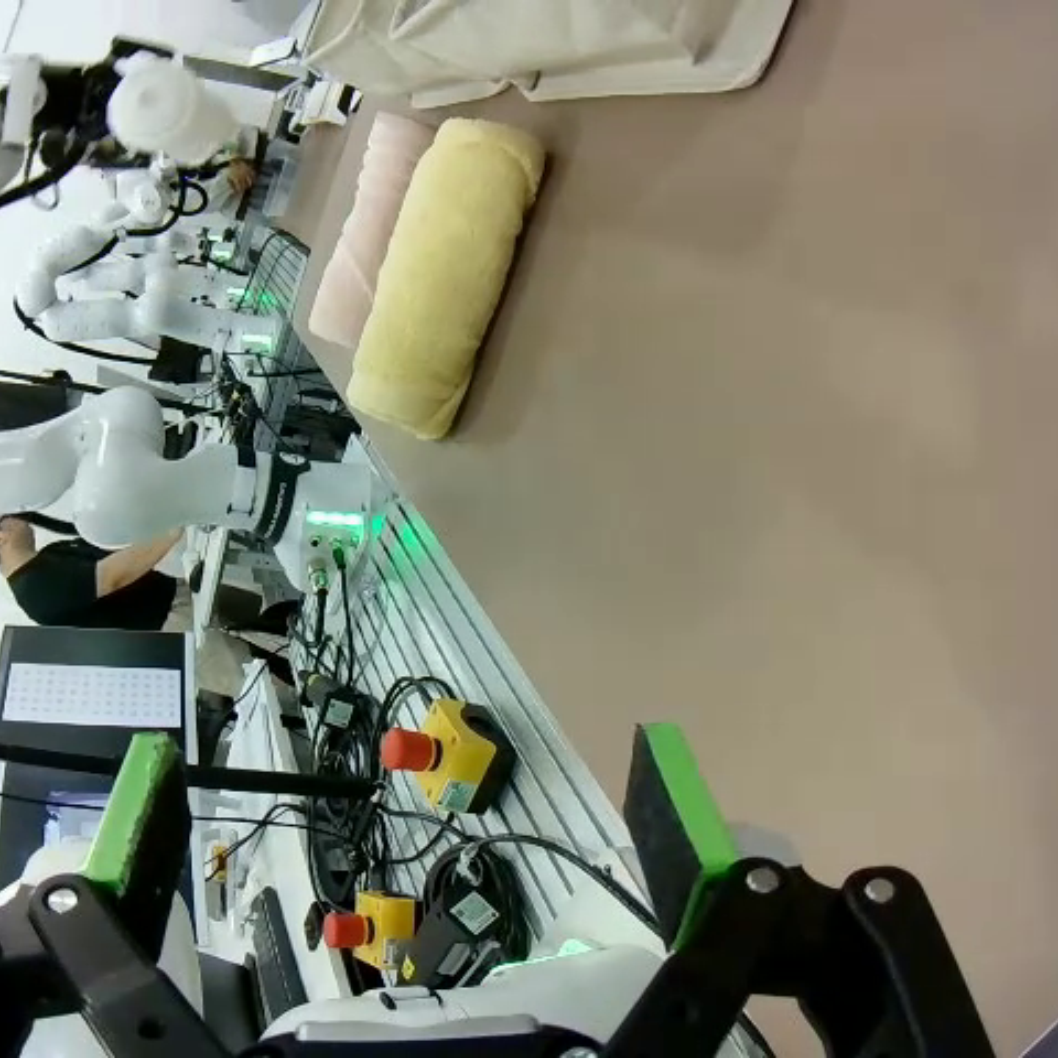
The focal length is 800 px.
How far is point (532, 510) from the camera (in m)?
0.44
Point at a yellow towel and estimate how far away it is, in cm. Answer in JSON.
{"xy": [472, 188], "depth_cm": 46.8}
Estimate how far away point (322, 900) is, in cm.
92.7
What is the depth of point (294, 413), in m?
2.24
